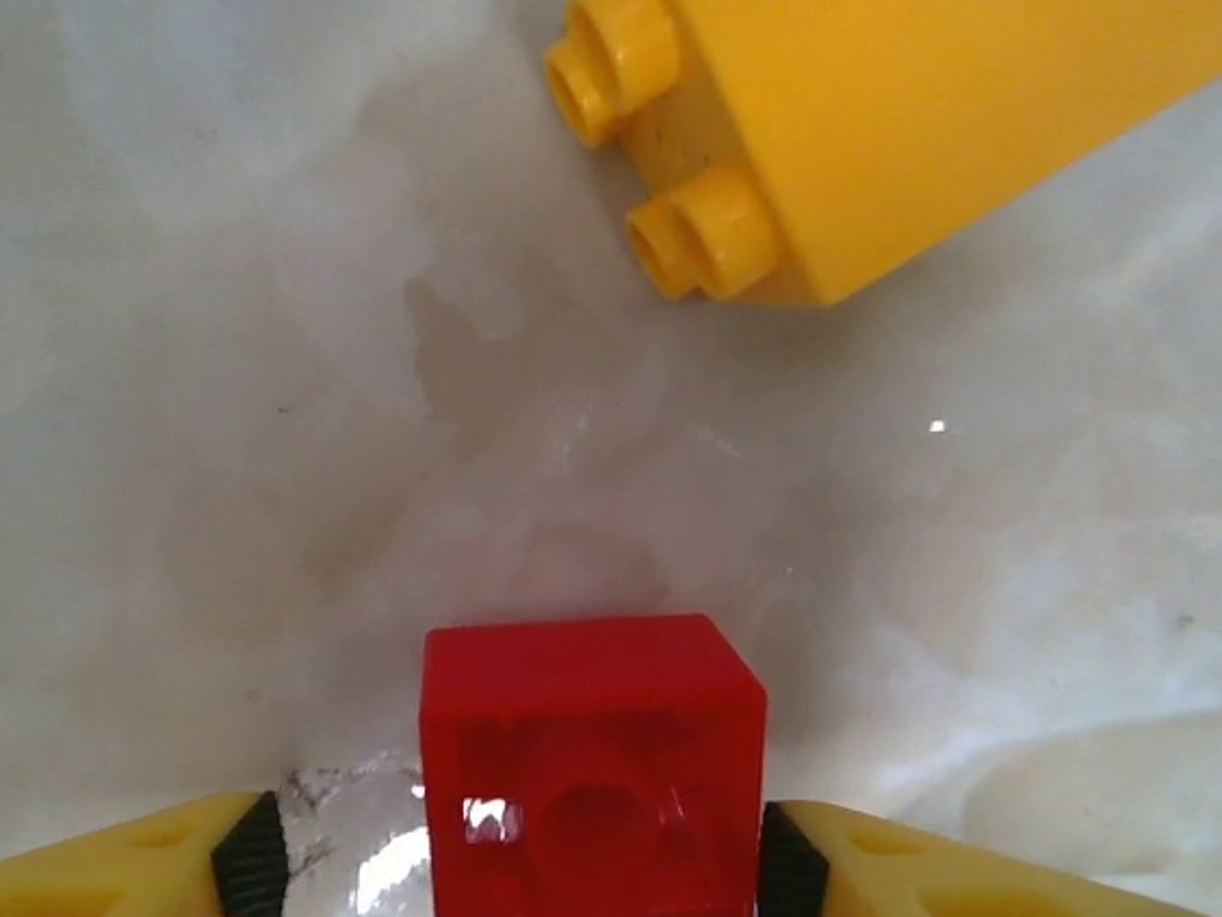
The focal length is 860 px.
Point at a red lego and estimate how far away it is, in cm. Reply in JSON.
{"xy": [583, 716], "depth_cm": 7.7}
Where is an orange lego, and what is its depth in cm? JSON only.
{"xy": [919, 131], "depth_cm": 5.8}
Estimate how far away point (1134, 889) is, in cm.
11.5
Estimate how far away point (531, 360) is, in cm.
9.1
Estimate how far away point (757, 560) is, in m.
0.099
